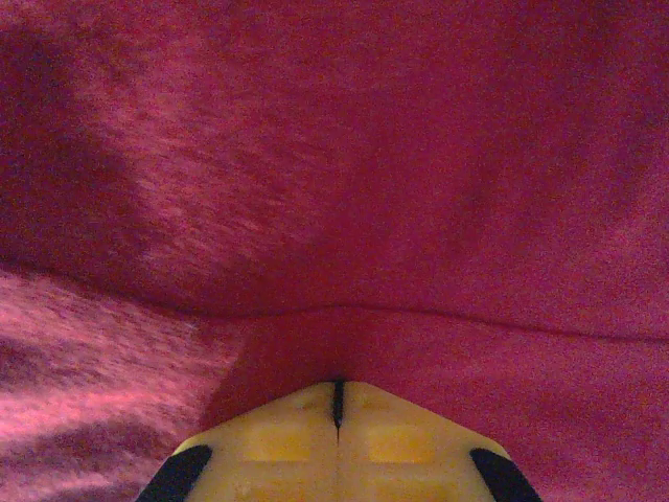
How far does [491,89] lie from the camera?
0.07 metres

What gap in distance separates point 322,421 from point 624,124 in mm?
78

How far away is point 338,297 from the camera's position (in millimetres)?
80

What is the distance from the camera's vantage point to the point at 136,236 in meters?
0.07

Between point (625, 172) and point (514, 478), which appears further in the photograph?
point (625, 172)

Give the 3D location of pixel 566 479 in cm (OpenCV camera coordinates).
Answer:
(6.8, 6.7, 11.9)

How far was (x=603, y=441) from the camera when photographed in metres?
0.12

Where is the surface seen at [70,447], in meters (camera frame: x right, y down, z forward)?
(-0.051, 0.038, 0.079)

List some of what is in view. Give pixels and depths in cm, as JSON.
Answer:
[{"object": "deep-red t-shirt", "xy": [366, 188], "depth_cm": 7.1}]

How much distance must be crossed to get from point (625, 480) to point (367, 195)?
0.13 metres

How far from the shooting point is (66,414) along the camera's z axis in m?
0.08

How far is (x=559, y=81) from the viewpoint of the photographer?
70 mm

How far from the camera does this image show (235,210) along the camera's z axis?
6.8 centimetres

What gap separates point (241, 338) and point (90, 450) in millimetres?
38

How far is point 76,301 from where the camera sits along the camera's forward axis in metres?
0.07

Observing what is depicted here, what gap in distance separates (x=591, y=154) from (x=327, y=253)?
5.4 centimetres
